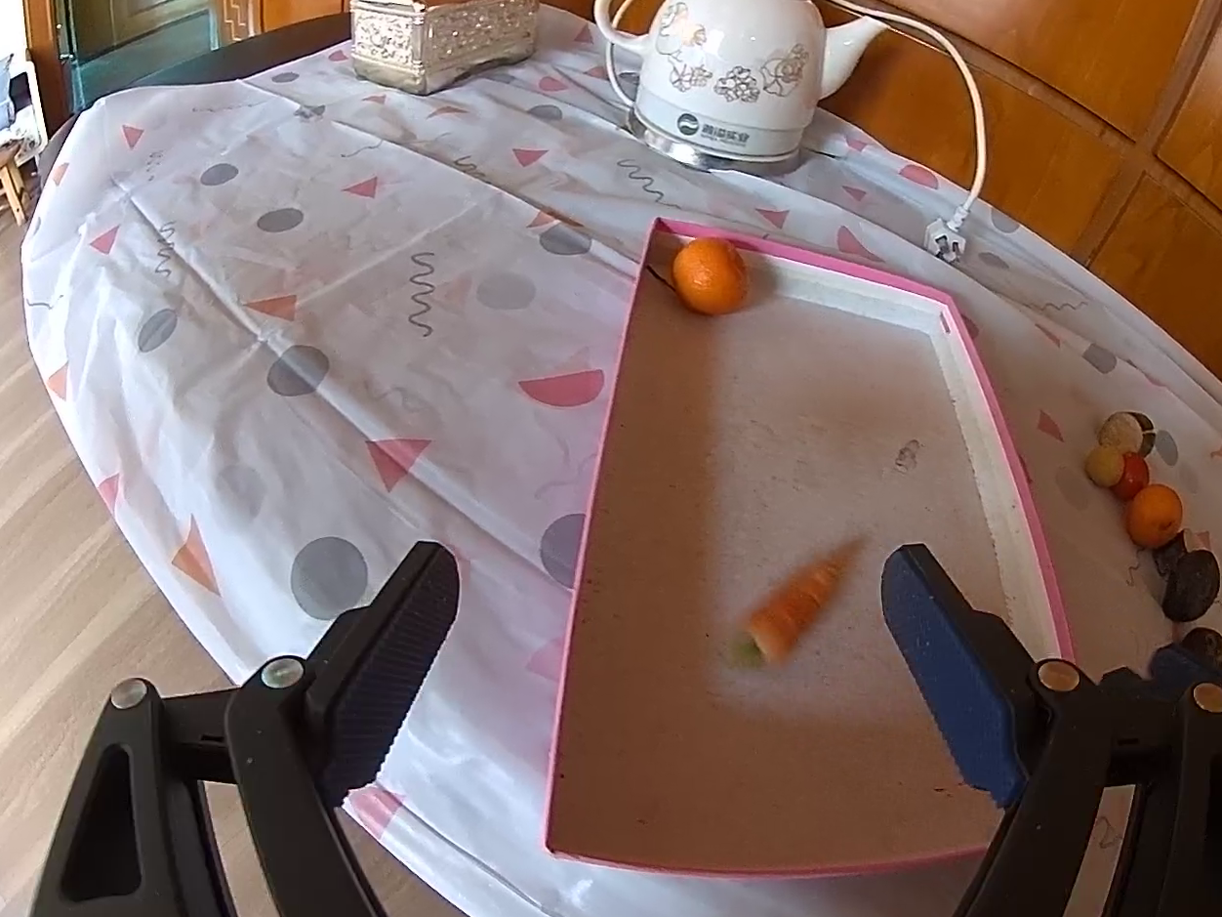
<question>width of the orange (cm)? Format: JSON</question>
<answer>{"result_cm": 4}</answer>
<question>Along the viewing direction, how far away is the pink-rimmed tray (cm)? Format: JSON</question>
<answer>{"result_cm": 26}</answer>
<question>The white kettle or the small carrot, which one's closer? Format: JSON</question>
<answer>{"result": "small carrot"}</answer>
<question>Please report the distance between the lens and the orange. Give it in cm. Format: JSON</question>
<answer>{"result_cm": 29}</answer>
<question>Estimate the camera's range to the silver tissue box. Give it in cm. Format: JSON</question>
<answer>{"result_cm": 44}</answer>
